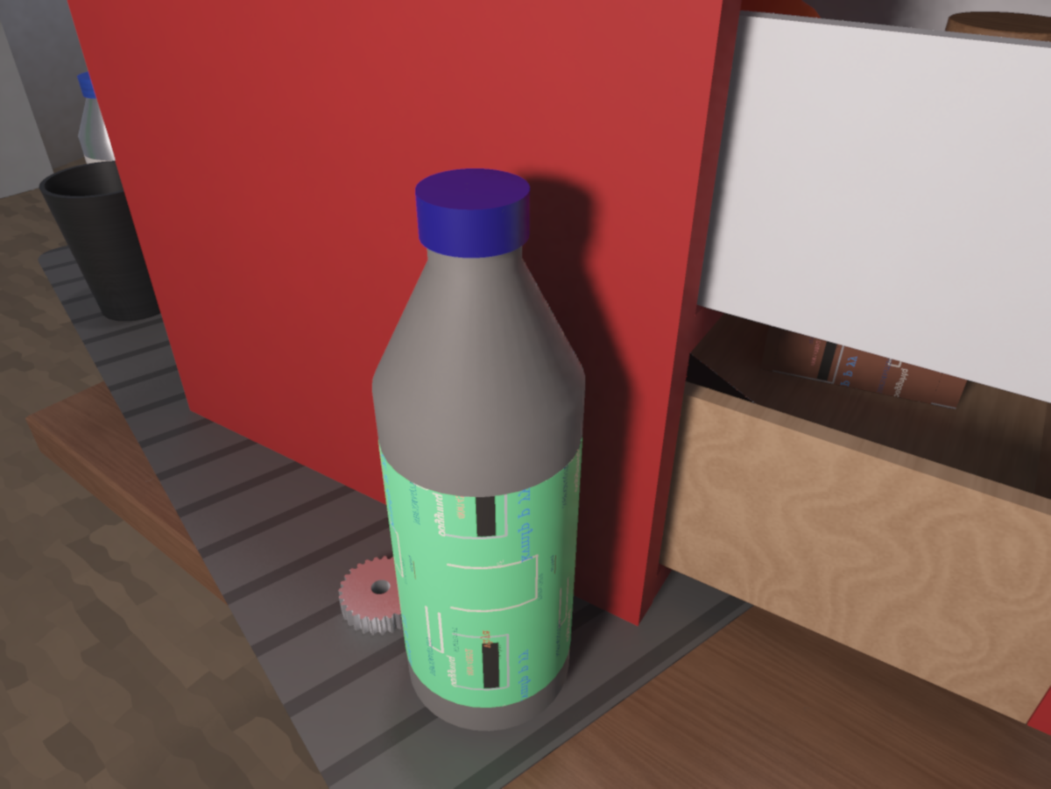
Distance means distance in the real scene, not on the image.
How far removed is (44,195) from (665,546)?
43.3 centimetres

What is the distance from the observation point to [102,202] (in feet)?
1.583

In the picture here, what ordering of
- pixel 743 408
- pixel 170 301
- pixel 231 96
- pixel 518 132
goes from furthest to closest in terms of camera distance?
pixel 170 301 → pixel 231 96 → pixel 743 408 → pixel 518 132

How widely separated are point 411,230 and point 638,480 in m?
0.125

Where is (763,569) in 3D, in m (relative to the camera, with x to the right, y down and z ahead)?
(0.094, 0.069, 0.311)

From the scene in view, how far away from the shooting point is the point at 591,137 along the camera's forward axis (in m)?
0.231

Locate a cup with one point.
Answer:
(102, 238)

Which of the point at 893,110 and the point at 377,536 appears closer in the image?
the point at 893,110

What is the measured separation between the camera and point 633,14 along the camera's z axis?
0.207 meters

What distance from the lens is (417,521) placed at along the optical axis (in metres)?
0.238

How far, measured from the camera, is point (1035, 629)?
0.259m

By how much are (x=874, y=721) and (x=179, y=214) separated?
0.365 m

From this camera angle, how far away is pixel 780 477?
284 millimetres

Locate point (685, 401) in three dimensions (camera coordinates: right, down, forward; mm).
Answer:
(59, 3, 291)

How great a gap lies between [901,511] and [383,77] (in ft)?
0.745

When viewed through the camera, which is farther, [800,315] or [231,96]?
[231,96]

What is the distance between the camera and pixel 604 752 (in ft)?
0.942

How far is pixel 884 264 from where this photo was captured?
8.97 inches
